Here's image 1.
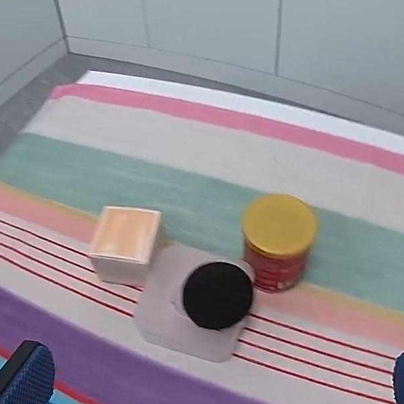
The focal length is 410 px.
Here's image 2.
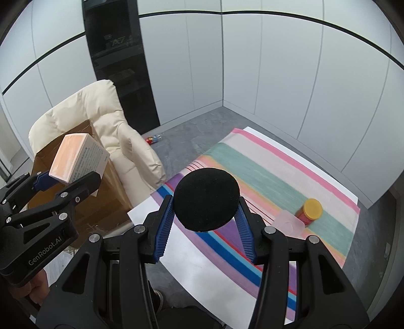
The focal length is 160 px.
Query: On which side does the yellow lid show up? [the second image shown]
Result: right
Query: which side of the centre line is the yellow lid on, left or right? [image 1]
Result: right
